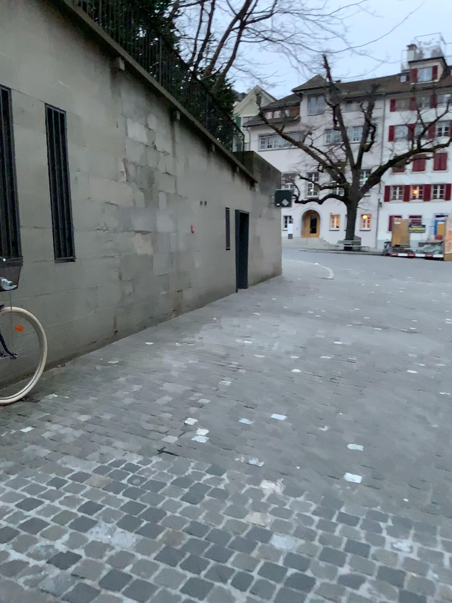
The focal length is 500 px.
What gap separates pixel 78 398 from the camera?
148 inches

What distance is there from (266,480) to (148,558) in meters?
0.87

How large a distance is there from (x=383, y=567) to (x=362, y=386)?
2.52 metres

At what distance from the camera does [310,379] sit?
15.0 feet

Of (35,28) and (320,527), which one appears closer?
(320,527)

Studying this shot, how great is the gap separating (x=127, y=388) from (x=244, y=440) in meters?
1.27

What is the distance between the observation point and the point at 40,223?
14.5 feet

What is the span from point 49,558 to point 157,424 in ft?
4.67

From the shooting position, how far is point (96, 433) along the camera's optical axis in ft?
10.3

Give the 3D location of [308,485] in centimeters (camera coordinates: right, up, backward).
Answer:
(44, -102, -266)

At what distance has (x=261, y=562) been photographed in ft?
6.57

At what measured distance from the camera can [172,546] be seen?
2.07 m

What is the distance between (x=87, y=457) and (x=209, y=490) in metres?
0.76

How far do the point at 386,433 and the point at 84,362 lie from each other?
2747mm

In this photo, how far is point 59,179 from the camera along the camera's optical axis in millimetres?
4750

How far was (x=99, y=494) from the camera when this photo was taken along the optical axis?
2.43 meters

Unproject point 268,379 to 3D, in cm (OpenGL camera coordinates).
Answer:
(39, -77, -452)

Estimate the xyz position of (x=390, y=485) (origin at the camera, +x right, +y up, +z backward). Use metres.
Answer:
(0.90, -1.03, -2.71)

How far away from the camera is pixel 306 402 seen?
3.94 metres
